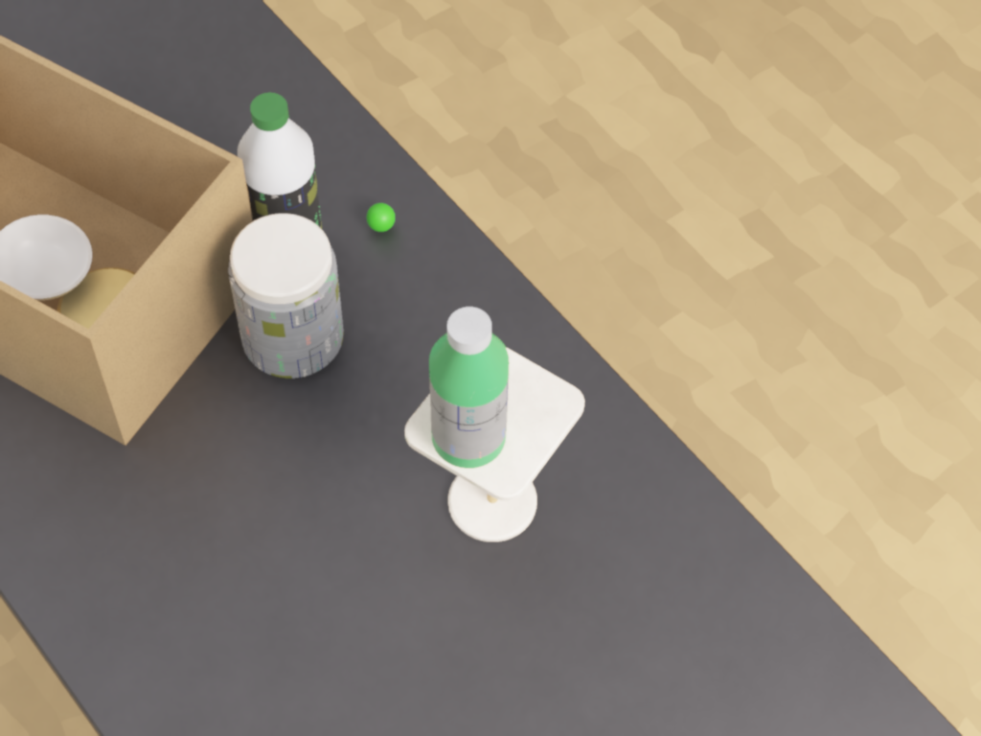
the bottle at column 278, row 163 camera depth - 1.51 m
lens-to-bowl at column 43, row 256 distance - 1.59 m
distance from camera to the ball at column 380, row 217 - 1.64 m
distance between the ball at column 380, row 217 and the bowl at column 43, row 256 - 0.30 m
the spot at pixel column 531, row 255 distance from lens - 2.49 m
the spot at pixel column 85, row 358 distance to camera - 1.43 m
